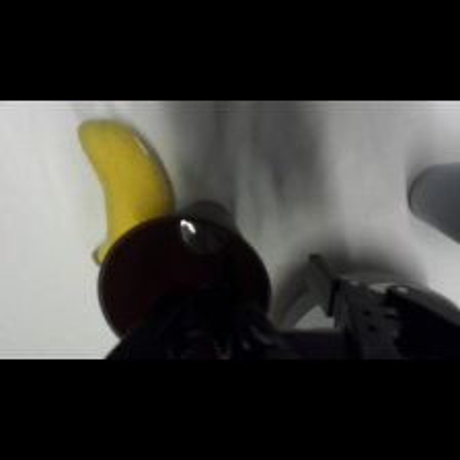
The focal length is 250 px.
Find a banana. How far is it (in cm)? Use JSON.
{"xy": [138, 189], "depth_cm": 20.8}
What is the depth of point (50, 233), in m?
0.265
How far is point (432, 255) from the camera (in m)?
0.261
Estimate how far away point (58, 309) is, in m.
0.293
